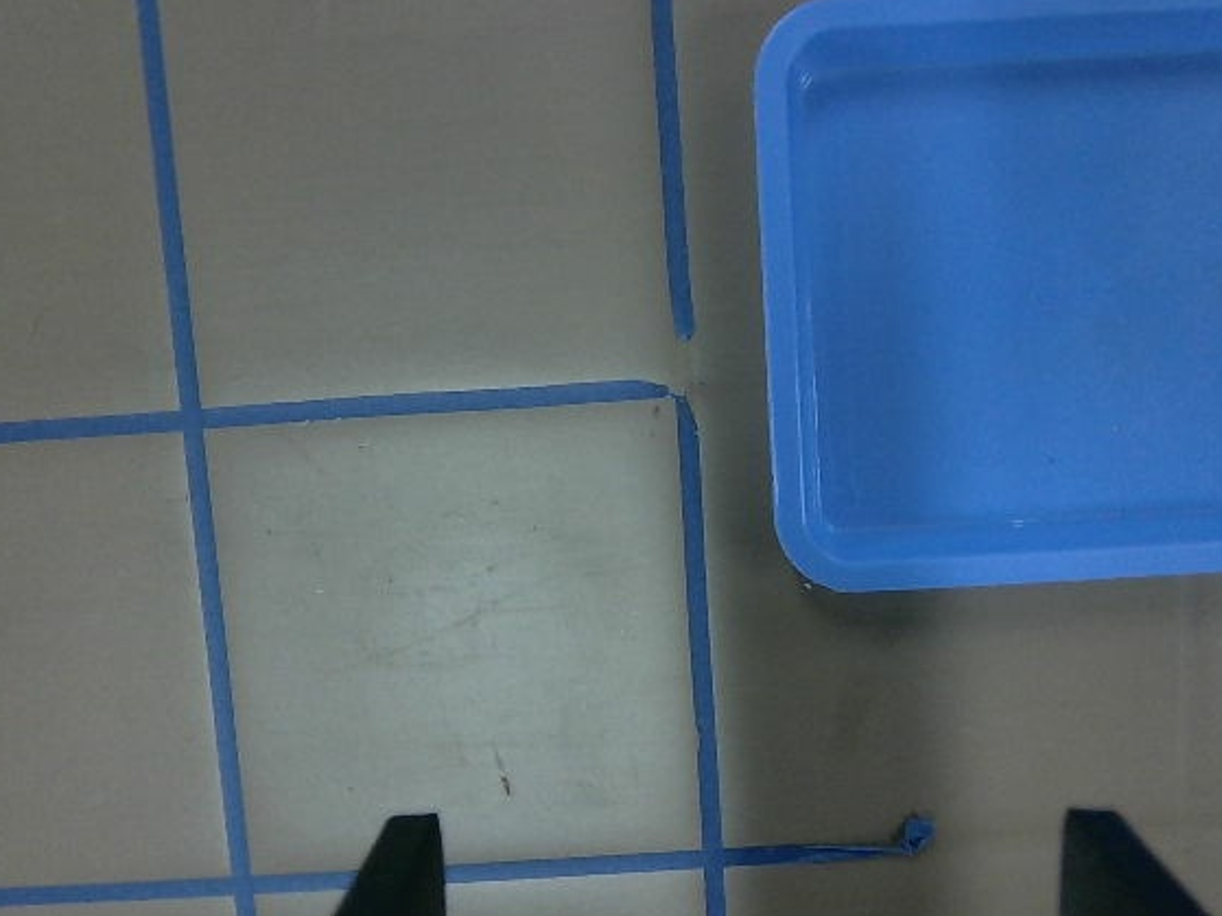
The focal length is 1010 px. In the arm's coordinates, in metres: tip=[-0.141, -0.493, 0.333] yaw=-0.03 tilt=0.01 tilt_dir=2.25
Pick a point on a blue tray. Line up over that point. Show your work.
Blue tray: at (1070, 235)
Going straight down, the gripper lands at: (709, 507)
Offset right in the image ≈ 0.173 m
Offset up in the image ≈ 0.131 m
Image right, in the arm's axes = (cos(yaw), sin(yaw)) = (cos(-0.03), sin(-0.03)) = (1.000, -0.030)
Image up, in the arm's axes = (-sin(yaw), cos(yaw)) = (0.030, 1.000)
Move = offset right × image right + offset up × image up = 0.173 × (1.000, -0.030) + 0.131 × (0.030, 1.000) = (0.177, 0.126) m
Target = tip + move = (-0.141, -0.493) + (0.177, 0.126) = (0.036, -0.367) m
Length of the move = √(0.177² + 0.126²) = 0.217 m
Already lined up (within 0.02 m)? 0.217 ≥ 0.02, so no
